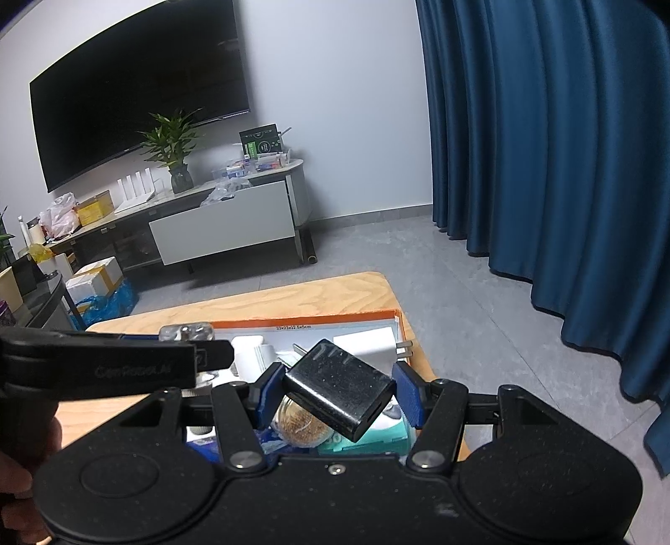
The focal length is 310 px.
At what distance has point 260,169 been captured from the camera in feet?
4.117

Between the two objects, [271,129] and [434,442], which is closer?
[434,442]

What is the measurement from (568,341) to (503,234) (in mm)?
477

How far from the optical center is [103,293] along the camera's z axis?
1.103 m

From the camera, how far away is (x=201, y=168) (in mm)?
1452

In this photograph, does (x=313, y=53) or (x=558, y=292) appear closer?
(x=558, y=292)

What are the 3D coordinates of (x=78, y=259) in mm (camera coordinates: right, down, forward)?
(-1367, -187, 1206)

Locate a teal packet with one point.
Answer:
(373, 438)

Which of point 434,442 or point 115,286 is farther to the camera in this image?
point 115,286

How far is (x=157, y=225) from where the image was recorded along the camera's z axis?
111.0cm

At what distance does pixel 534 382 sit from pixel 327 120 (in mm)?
1459

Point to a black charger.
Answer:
[338, 387]

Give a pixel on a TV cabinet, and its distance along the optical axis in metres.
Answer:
(222, 226), 1.164 metres

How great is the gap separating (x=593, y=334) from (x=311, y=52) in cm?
167.5

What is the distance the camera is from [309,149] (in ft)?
4.898

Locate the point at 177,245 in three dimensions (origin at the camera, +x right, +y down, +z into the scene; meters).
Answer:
(-0.674, -0.207, 1.172)

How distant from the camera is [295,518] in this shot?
0.041 m

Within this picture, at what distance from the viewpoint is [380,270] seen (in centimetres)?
127.4

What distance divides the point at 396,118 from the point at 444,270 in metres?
0.867

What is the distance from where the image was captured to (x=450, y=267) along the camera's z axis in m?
1.230
